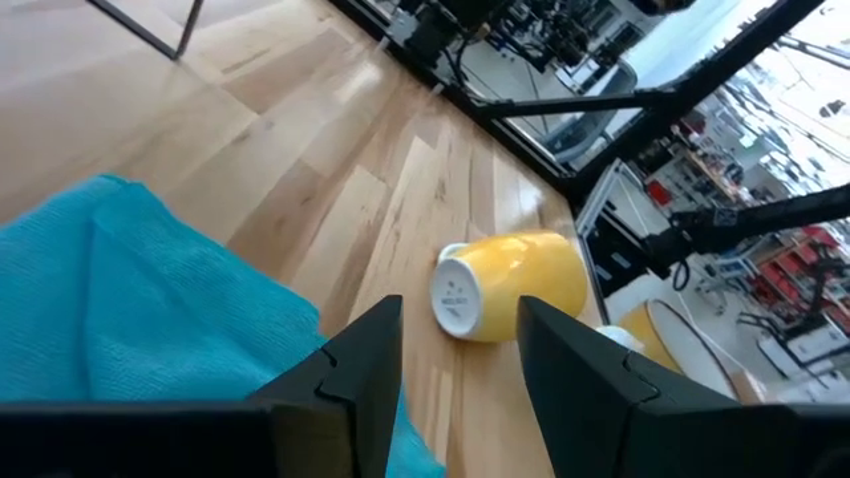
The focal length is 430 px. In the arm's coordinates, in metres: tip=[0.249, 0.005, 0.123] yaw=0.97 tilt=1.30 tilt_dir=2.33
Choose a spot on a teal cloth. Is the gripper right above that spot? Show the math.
Teal cloth: pixel (146, 319)
Spot straight below the gripper: below the image
Gap right in the image ≈ -0.071 m
Gap up in the image ≈ 0.052 m
Image right, in the arm's axes = (cos(yaw), sin(yaw)) = (cos(0.97), sin(0.97)) = (0.565, 0.825)
Image up, in the arm's axes = (-sin(yaw), cos(yaw)) = (-0.825, 0.565)
Move = gap right * image right + gap up * image up = -0.071 * (0.565, 0.825) + 0.052 * (-0.825, 0.565) = (-0.083, -0.029) m
Goal = tip + move = (0.249, 0.005) + (-0.083, -0.029) = (0.166, -0.024) m
Length of the move = sqrt((-0.083)^2 + (-0.029)^2) = 0.088 m
Lined up (within 0.02 m)? 0.088 >= 0.02, so no
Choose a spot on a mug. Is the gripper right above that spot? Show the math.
Mug: pixel (497, 270)
Spot straight below the gripper: below the image
Gap right in the image ≈ 0.112 m
Gap up in the image ≈ 0.159 m
Image right, in the arm's axes = (cos(yaw), sin(yaw)) = (cos(0.97), sin(0.97)) = (0.565, 0.825)
Image up, in the arm's axes = (-sin(yaw), cos(yaw)) = (-0.825, 0.565)
Move = gap right * image right + gap up * image up = 0.112 * (0.565, 0.825) + 0.159 * (-0.825, 0.565) = (-0.068, 0.182) m
Goal = tip + move = (0.249, 0.005) + (-0.068, 0.182) = (0.181, 0.187) m
Length of the move = sqrt((-0.068)^2 + 0.182^2) = 0.194 m
Lined up (within 0.02 m)? 0.194 >= 0.02, so no
